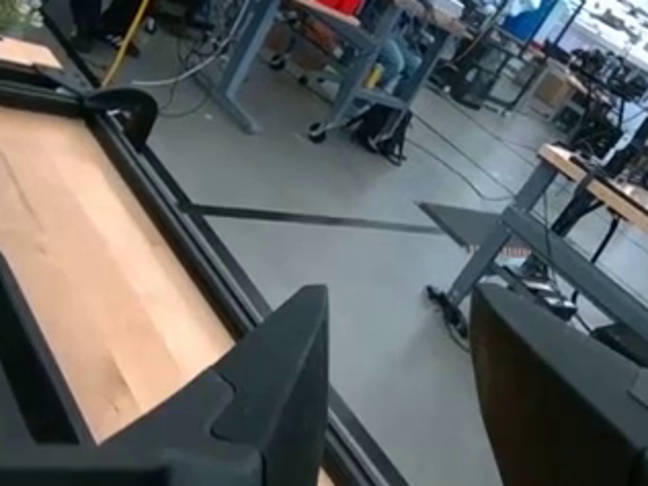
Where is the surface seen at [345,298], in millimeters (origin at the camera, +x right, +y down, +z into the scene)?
(80, 198, 2431)

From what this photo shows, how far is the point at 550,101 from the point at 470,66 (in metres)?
0.618

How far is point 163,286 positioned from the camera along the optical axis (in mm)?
551

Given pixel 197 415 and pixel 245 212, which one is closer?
pixel 197 415

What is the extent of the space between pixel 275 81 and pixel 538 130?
6.019ft

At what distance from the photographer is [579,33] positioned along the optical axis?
4.290 metres

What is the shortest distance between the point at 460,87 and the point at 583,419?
15.915ft

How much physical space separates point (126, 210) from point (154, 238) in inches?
1.68

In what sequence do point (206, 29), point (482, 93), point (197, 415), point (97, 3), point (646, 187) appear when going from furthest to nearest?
point (482, 93), point (206, 29), point (97, 3), point (646, 187), point (197, 415)

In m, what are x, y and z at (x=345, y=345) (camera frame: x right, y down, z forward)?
(0.071, 0.332, 2.190)

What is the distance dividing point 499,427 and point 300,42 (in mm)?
4223

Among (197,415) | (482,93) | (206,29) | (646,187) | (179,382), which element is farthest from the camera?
(482,93)

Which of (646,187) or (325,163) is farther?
(325,163)

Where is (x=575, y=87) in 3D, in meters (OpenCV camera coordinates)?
(1.692, -1.049, 4.348)

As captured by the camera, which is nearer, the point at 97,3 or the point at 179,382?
the point at 179,382

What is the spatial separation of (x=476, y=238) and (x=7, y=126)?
3.169 metres

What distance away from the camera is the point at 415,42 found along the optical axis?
3.554 m

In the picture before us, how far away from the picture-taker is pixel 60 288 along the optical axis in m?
0.488

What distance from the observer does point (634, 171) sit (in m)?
2.499

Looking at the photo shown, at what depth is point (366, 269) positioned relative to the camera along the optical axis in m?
2.694

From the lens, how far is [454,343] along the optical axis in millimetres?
2564

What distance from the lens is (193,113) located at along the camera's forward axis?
3.115 meters

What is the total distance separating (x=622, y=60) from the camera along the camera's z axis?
4.161 m
